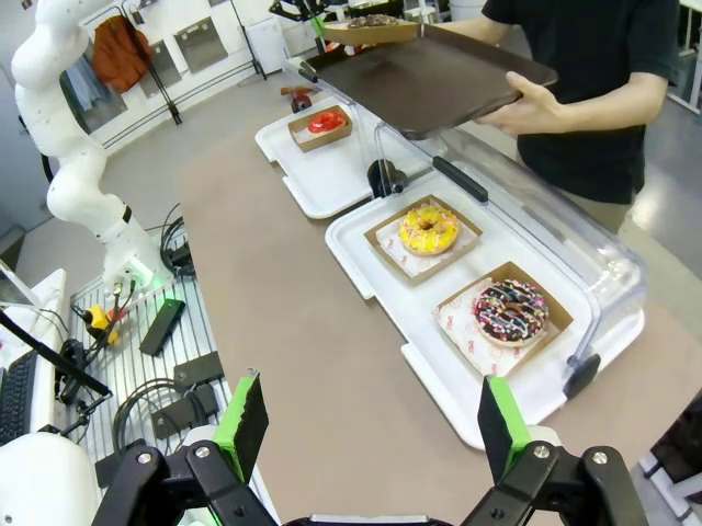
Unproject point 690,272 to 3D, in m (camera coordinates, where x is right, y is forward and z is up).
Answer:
(1.543, 1.336, -0.006)

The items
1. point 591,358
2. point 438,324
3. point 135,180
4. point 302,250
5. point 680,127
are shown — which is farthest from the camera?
point 135,180

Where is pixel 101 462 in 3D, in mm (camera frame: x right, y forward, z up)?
(-525, 646, -403)

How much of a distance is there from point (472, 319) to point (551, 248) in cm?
18.2

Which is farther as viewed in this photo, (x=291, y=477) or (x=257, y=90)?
(x=257, y=90)

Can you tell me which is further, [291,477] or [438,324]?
[438,324]

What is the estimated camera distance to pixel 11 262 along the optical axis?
2968 millimetres

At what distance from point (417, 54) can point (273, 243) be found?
432mm

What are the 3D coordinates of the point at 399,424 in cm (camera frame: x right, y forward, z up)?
(5.9, 46.2, -18.9)

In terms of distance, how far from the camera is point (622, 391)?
401 millimetres

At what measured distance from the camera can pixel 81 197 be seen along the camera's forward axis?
0.715 meters

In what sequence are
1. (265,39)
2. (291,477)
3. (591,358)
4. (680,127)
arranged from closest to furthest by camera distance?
(591,358)
(291,477)
(680,127)
(265,39)

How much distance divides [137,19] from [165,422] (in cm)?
399.8

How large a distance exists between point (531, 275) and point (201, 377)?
63.0 cm

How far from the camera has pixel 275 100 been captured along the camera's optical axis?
128.85 inches

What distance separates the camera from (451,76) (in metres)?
0.532

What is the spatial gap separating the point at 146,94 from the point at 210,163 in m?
3.522

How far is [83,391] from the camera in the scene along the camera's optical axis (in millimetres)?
780

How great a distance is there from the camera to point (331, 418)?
490 millimetres

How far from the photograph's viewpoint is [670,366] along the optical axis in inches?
15.52

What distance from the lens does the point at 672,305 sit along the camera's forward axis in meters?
1.279

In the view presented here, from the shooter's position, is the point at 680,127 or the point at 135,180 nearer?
the point at 680,127

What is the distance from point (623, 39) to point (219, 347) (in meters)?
0.833
